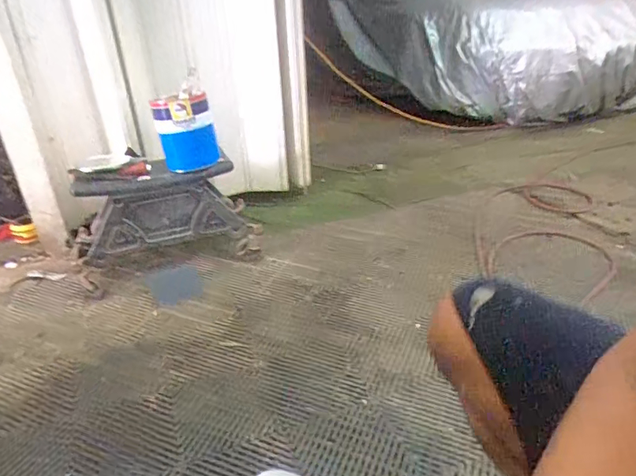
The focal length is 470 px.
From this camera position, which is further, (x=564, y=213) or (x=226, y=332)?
(x=564, y=213)

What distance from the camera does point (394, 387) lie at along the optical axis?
1.02m

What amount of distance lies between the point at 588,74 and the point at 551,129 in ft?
1.00

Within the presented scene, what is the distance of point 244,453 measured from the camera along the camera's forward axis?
2.978ft

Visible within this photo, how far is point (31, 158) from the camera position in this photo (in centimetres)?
143.4

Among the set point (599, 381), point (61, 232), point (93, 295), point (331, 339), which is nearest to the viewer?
point (599, 381)

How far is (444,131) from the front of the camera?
7.824ft

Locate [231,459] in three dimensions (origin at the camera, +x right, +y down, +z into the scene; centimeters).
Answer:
(-16.6, 42.6, 89.5)

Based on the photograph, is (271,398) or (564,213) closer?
(271,398)

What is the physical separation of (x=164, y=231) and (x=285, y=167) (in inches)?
30.72

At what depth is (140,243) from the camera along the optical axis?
1408 millimetres

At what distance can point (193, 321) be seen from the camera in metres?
1.23

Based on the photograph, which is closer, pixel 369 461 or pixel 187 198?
pixel 369 461

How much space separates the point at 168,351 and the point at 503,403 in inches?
34.78

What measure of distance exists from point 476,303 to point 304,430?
628mm

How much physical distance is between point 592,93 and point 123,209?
229.7 cm

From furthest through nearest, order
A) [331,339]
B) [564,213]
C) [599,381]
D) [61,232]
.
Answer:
[564,213], [61,232], [331,339], [599,381]

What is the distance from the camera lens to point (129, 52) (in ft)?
4.64

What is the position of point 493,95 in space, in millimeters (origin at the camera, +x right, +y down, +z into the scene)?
(940, -763, 2493)

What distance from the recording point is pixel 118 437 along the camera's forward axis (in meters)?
0.95

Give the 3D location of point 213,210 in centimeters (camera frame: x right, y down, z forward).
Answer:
(-31.8, -8.5, 141.6)

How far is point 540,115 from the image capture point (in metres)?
2.42

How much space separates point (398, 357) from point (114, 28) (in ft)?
4.02
